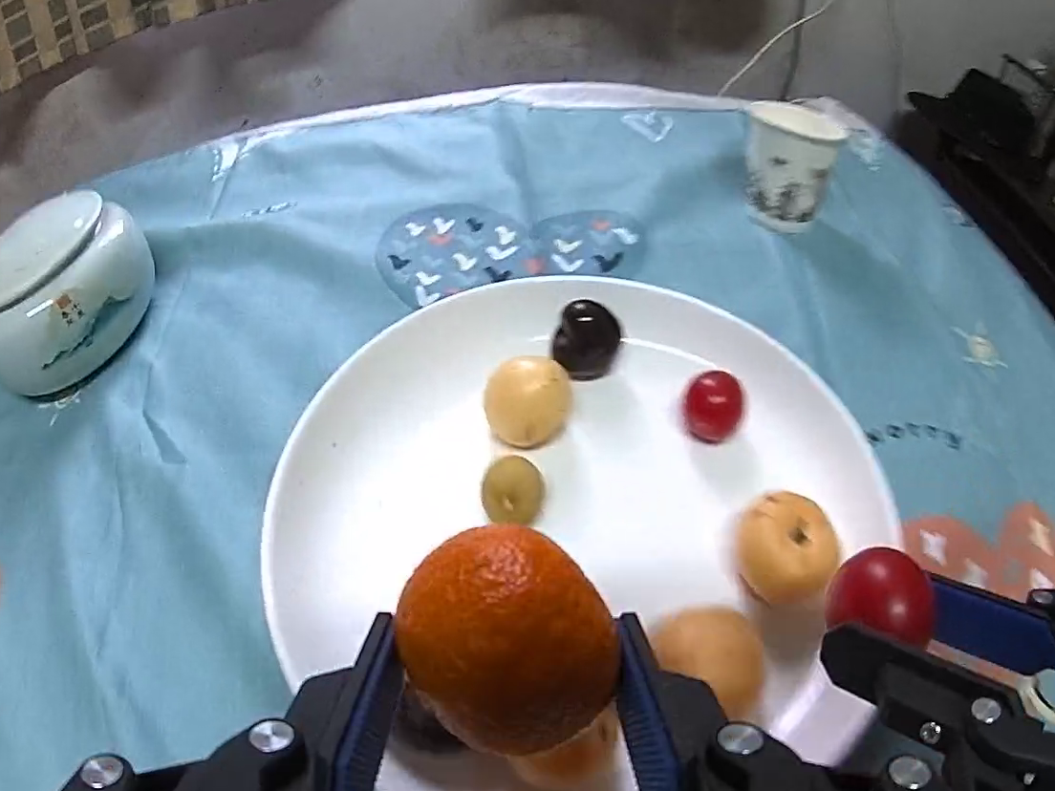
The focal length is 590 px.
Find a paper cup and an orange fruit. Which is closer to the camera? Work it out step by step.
Paper cup: pixel (792, 143), depth ≈ 30.3 cm
Orange fruit: pixel (505, 635), depth ≈ 9.8 cm
Comparison: 9.8 < 30.3
Closer to the camera: orange fruit
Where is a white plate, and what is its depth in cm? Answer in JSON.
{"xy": [384, 462], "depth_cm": 25.1}
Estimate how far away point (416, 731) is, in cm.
17.7
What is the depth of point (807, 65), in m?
0.80
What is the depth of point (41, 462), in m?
0.26
